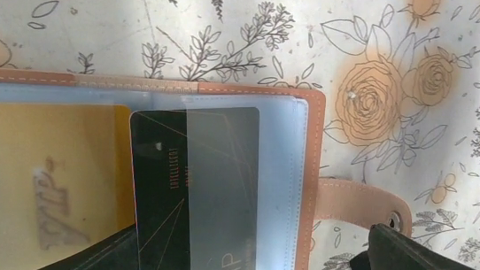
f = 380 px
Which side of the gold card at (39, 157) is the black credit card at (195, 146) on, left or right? Right
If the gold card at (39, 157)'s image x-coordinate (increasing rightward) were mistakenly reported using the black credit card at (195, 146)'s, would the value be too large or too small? Too large
